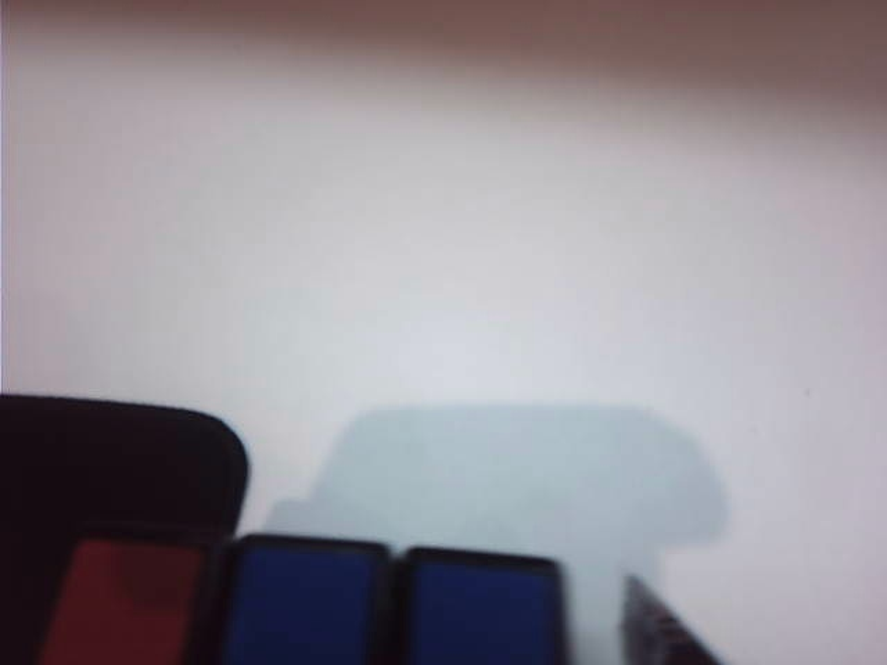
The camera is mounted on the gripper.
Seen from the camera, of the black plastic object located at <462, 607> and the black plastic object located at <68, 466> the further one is the black plastic object located at <68, 466>.
